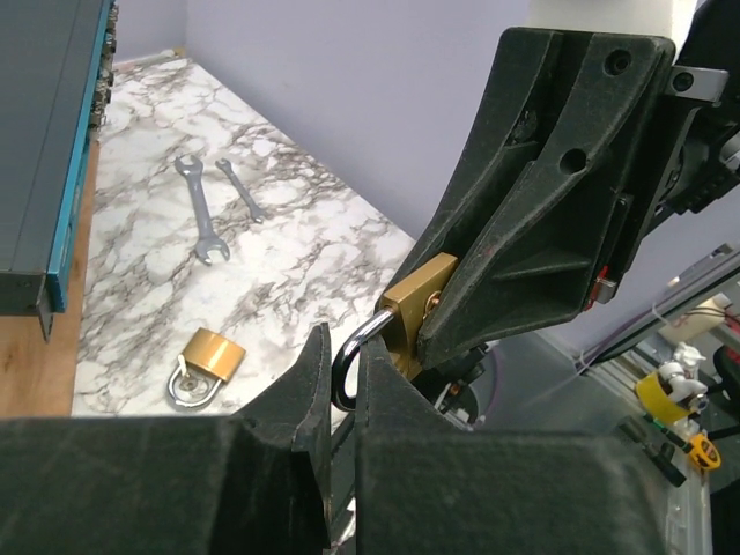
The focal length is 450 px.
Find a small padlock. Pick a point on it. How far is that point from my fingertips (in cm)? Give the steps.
Where the fingertips would meet: at (353, 340), depth: about 14.9 cm
Small padlock: at (209, 353), depth: about 55.6 cm
Ahead = object depth - fingertip depth = 55.6 - 14.9 = 40.7 cm
Right of the fingertips: about -19.5 cm
Down from the fingertips: about 6.8 cm
Straight-line distance = sqrt(ahead^2 + right^2 + down^2) = sqrt(40.7^2 + (-19.5)^2 + 6.8^2) = 45.6 cm
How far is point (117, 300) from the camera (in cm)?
56.7
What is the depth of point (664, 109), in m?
0.15
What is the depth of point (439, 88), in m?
0.74
